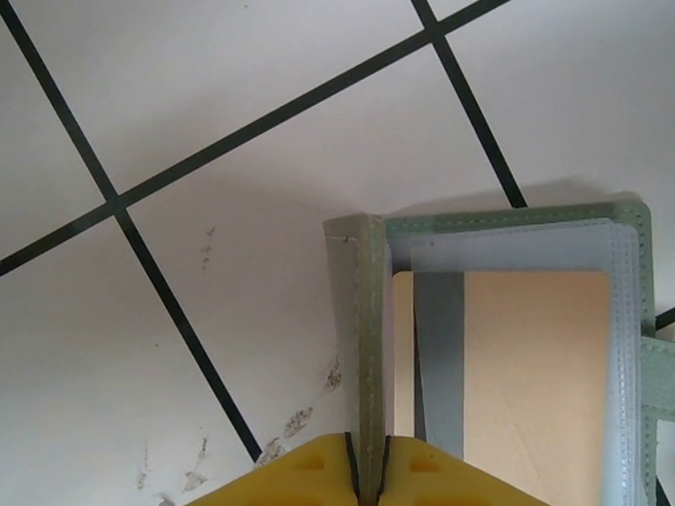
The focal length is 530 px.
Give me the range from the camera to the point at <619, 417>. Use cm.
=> The camera sees the point at <619, 417> at a depth of 13.2 centimeters.
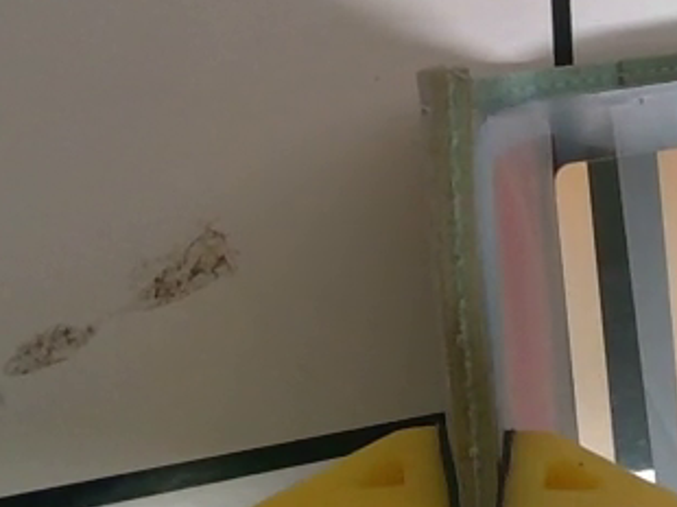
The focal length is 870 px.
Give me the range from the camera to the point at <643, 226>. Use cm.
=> The camera sees the point at <643, 226> at a depth of 12.7 centimeters.
